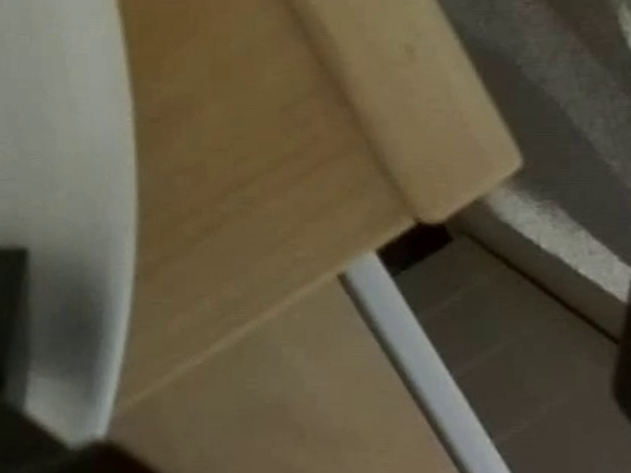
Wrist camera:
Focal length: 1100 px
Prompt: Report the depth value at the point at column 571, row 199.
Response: 55.0 cm

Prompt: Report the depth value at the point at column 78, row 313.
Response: 15.1 cm

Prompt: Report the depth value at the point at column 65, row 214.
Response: 14.7 cm

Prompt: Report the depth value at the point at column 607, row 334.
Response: 64.7 cm

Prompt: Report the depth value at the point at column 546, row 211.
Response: 59.7 cm

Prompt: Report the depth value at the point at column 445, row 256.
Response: 81.5 cm

